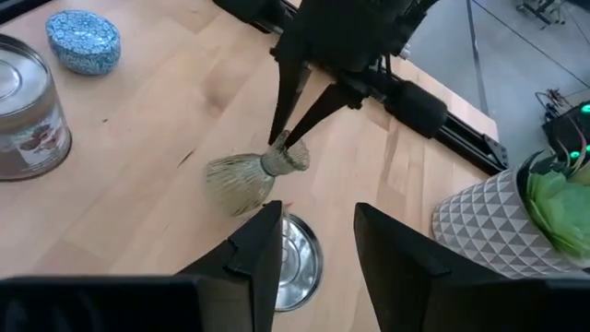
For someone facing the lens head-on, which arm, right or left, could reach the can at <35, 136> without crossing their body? right
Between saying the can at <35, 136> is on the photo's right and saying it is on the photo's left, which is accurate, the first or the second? the second
